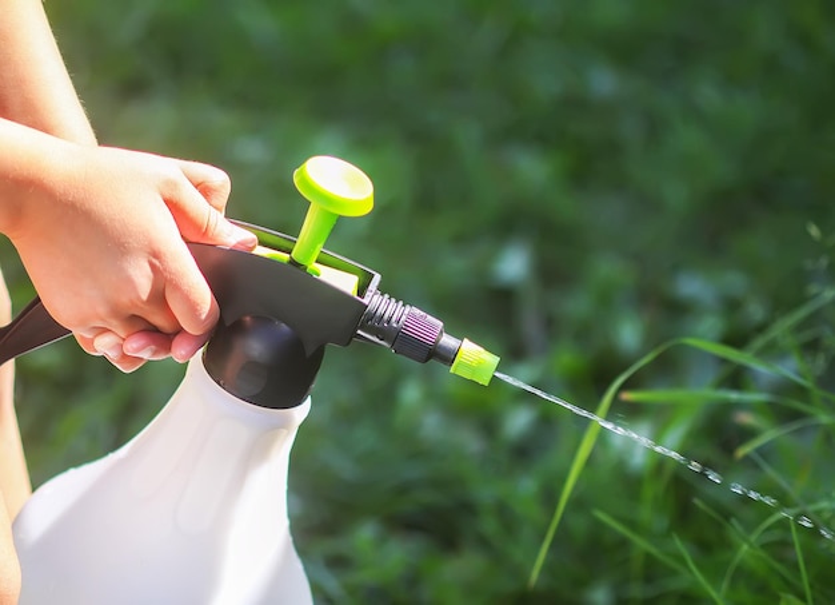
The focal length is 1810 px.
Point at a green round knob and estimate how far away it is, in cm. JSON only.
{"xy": [328, 200], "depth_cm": 68.7}
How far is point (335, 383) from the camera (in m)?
1.17
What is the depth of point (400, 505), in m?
1.09
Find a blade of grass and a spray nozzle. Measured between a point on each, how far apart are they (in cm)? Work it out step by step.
Blade of grass: pixel (584, 457), depth: about 87.4 cm
Spray nozzle: pixel (423, 338), depth: about 71.8 cm
Offset across the image: about 9.9 cm
Depth offset = 87.4 - 71.8 = 15.6 cm
Straight-line distance = sqrt(offset across the image^2 + depth offset^2) = sqrt(9.9^2 + 15.6^2) = 18.5 cm
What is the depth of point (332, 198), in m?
0.69
